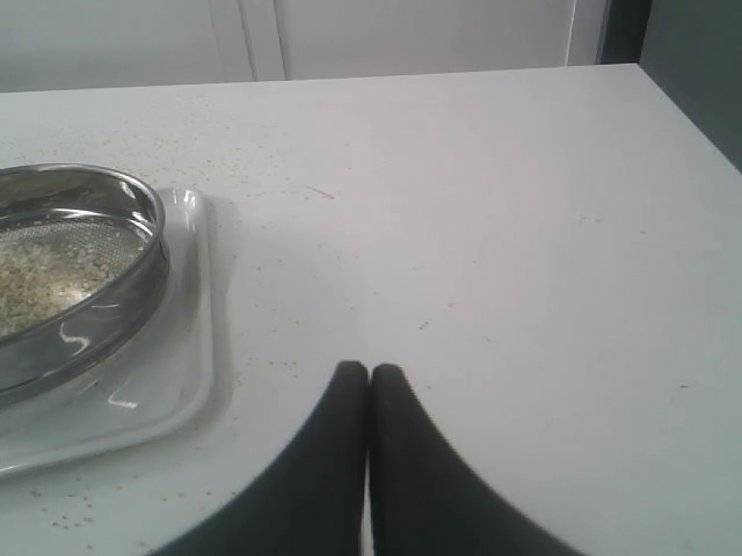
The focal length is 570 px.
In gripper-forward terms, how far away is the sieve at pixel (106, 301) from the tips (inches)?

7.5 in

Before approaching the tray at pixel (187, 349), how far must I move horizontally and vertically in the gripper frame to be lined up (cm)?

10.8 cm to the left, 10.4 cm down

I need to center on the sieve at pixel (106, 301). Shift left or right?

left

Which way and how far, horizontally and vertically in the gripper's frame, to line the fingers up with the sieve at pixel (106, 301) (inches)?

5.6 in to the left, 2.5 in down

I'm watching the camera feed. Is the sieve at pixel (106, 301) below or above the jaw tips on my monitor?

above

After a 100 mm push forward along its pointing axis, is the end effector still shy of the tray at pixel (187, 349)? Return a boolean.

true

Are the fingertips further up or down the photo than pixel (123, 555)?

up

